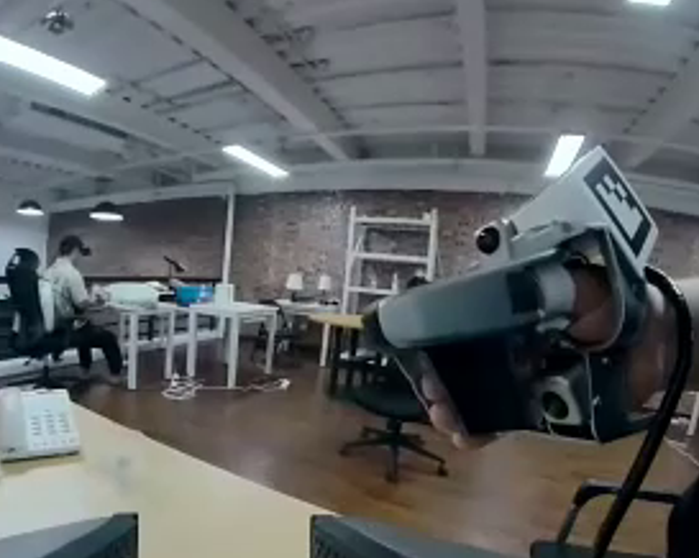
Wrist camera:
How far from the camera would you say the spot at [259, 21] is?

The depth is 266.5 cm.

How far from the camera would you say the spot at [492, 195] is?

The depth is 490.3 cm.

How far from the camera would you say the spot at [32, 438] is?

The depth is 50.3 cm.

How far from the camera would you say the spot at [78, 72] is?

The depth is 201.8 cm.

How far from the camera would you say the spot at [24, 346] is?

The depth is 206.6 cm.

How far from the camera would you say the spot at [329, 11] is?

The depth is 259.0 cm.

